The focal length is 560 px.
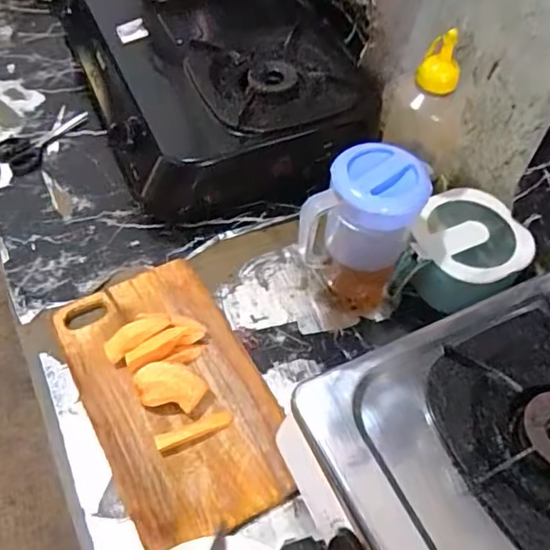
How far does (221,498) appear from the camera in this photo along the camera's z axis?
54.1 centimetres

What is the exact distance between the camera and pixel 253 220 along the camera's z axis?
76.0 centimetres

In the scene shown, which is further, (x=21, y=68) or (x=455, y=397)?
(x=21, y=68)

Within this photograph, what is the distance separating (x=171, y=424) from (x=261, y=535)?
0.14 meters

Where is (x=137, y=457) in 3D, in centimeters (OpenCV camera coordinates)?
(-13.9, 18.5, 56.4)

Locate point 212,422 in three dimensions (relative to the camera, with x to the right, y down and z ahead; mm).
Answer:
(-65, 155, 582)

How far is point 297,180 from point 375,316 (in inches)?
8.61

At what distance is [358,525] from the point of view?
0.46m

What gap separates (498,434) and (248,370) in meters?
0.26

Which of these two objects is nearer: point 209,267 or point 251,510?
point 251,510

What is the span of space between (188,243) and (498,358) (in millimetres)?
408

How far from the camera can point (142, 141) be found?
2.449 ft

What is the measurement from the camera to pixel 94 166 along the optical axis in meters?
0.80

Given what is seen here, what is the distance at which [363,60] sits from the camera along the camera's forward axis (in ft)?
2.61

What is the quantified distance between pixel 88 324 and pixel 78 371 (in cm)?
6.1

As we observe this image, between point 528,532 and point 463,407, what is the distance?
10.7 centimetres

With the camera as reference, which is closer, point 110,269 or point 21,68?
point 110,269

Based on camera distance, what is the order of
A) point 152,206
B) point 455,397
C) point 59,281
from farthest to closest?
point 152,206 → point 59,281 → point 455,397

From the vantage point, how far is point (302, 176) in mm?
762

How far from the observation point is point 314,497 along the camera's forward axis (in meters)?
0.55

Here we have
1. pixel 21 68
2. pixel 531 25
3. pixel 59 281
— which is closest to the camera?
pixel 531 25

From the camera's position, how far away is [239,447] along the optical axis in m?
0.57

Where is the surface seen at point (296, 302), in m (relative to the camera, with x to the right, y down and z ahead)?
(0.026, 0.034, 0.691)
